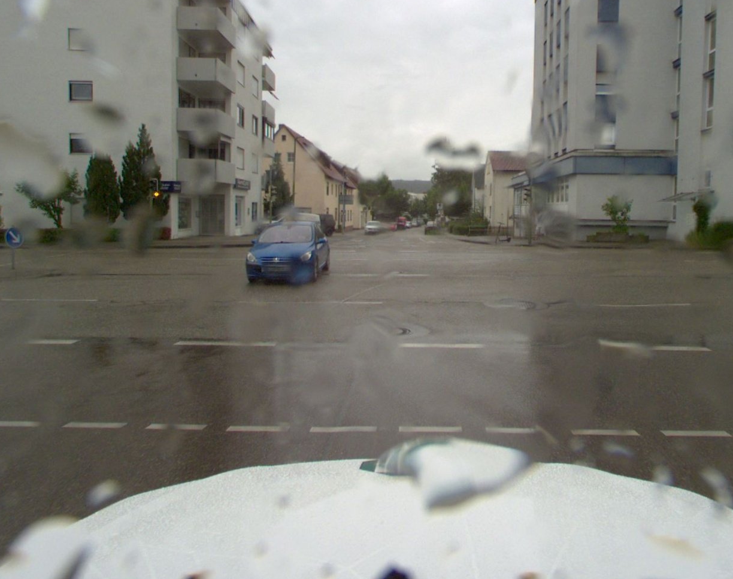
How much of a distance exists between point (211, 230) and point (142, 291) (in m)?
23.5

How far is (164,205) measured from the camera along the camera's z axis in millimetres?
30017

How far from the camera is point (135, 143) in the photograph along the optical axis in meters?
29.6

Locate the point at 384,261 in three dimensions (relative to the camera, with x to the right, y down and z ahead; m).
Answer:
(0.64, -0.94, 19.51)

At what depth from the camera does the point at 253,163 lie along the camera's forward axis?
41.5m

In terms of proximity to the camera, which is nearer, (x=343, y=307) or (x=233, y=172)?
(x=343, y=307)

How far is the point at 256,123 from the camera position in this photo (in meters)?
42.6

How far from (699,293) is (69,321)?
12400 millimetres

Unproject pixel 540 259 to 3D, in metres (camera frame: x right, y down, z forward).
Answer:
(6.08, -1.05, 19.86)

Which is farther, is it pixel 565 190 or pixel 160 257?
pixel 565 190

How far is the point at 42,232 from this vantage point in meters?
27.8

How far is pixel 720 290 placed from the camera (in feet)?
41.8

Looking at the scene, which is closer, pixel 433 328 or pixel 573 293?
pixel 433 328

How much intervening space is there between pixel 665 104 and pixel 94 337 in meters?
31.7

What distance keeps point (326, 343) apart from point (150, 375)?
245 centimetres

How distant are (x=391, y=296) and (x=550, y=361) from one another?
5.61 meters

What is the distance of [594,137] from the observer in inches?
1227

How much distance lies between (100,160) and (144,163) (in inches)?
79.4

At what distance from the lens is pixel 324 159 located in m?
64.4

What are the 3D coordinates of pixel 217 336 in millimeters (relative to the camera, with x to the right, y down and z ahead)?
(-2242, 685, 9048)

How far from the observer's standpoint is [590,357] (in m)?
7.06

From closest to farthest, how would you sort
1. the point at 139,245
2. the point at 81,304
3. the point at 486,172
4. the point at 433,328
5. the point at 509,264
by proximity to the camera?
the point at 433,328
the point at 81,304
the point at 509,264
the point at 139,245
the point at 486,172

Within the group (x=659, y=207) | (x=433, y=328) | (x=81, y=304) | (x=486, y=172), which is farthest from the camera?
(x=486, y=172)
